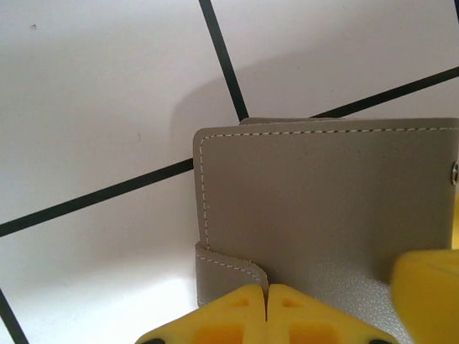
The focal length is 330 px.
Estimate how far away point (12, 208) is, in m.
0.109
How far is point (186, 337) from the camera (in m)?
0.066
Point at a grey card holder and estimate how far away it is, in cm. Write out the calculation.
Location: (310, 205)
Opposite edges: (200, 227), (451, 227)
Size in the image = 451 - 200 = 251 px
Actual size ≈ 7.7 cm
Distance from the camera = focal length * actual size / size in the image = 330 * 7.7 / 251 = 10.1 cm
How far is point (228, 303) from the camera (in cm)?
8.0
